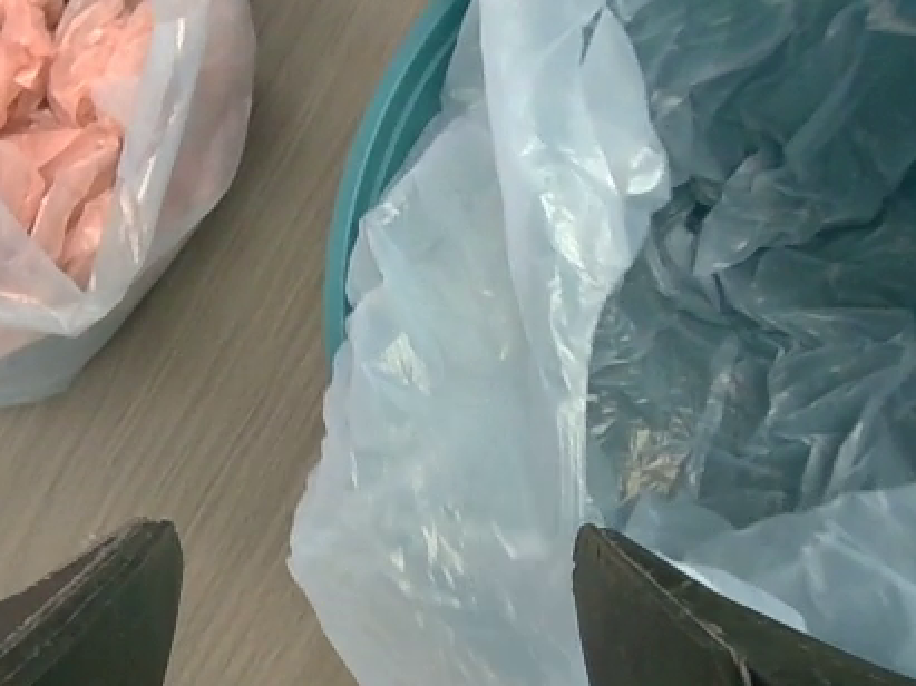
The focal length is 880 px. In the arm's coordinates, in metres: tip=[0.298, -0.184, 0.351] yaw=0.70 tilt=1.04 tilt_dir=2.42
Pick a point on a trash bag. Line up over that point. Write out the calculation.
Trash bag: pixel (727, 281)
Where the gripper would land: (403, 542)
Gap right in the picture: about 0.091 m
Gap up in the picture: about 0.111 m
Picture right, in the arm's axes = (cos(yaw), sin(yaw)) = (cos(0.70), sin(0.70)) = (0.765, 0.644)
Picture up, in the arm's axes = (-sin(yaw), cos(yaw)) = (-0.644, 0.765)
Move = gap right * picture right + gap up * picture up = 0.091 * (0.765, 0.644) + 0.111 * (-0.644, 0.765) = (-0.002, 0.144) m
Goal = tip + move = (0.298, -0.184) + (-0.002, 0.144) = (0.296, -0.040) m
Distance to move = sqrt((-0.002)^2 + 0.144^2) = 0.144 m
Lined up before moving (within 0.02 m)? 0.144 >= 0.02, so no
